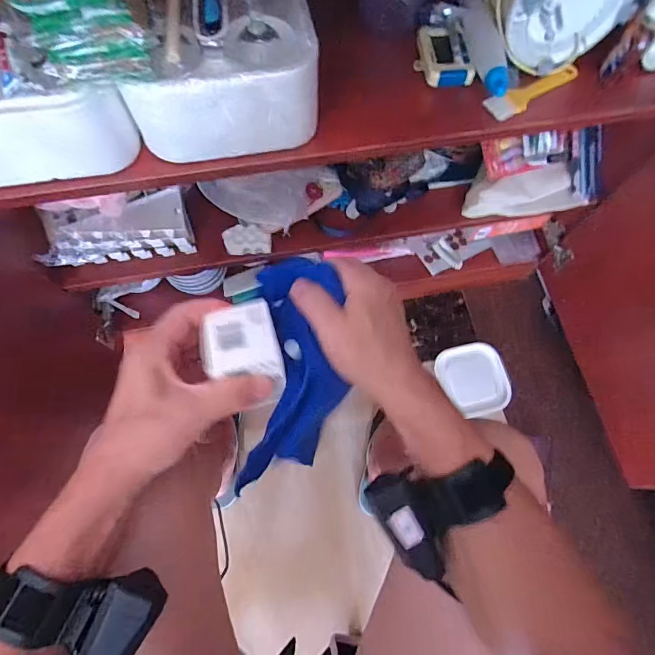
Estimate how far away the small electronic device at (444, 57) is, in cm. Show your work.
Edges: (443, 27), (443, 88)
Real size parallel to the image plane ≈ 7.2 cm
Size in pixels = 88 - 27 = 61 px
Focal length ≈ 430 px
Depth = focal length × real size / size in pixels = 430 × 7.2 / 61 = 50.8 cm
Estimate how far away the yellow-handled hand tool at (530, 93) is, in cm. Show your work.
Edges: (487, 111), (577, 75)
Real size parallel to the image plane ≈ 11.6 cm
Size in pixels = √((577 - 487)² + (111 - 75)²) = 97 px
Depth = focal length × real size / size in pixels = 430 × 11.6 / 97 = 51.4 cm
